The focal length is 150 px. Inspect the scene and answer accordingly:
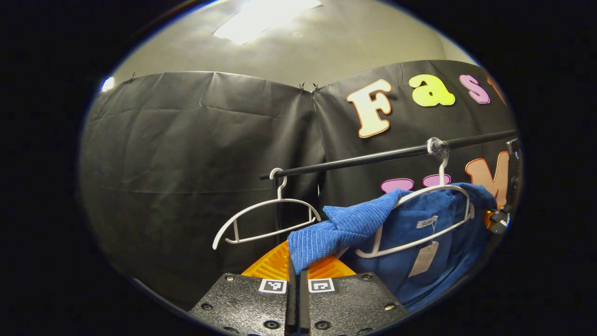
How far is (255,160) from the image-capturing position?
0.579 m

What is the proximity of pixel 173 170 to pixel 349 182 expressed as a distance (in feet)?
2.532

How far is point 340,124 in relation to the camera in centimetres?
81.1

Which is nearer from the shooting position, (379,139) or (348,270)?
(348,270)

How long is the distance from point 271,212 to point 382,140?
61.2 cm

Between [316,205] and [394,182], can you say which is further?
[316,205]

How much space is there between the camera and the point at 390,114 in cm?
57.1

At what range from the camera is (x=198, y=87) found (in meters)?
0.482

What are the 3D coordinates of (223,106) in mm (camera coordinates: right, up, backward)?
(-338, 322, -549)

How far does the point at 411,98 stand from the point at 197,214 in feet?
3.372

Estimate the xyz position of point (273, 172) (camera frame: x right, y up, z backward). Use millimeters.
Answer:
(-65, -8, -369)

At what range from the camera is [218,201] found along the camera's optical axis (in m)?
0.444

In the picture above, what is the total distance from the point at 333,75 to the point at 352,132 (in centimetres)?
61.7

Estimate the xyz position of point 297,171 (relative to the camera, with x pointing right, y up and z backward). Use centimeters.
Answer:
(-0.3, -0.2, -34.1)

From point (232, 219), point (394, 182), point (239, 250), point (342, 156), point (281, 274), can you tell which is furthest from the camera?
point (342, 156)

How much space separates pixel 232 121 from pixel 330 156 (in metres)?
0.556

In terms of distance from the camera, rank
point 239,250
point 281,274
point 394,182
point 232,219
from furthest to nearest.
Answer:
point 394,182 → point 239,250 → point 232,219 → point 281,274

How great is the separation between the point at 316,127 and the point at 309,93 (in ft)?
1.193

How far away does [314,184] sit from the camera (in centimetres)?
76.8

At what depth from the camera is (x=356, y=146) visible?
2.383 ft

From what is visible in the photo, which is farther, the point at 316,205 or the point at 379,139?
the point at 316,205

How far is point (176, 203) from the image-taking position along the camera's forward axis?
0.350 m

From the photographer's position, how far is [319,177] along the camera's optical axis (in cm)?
79.8
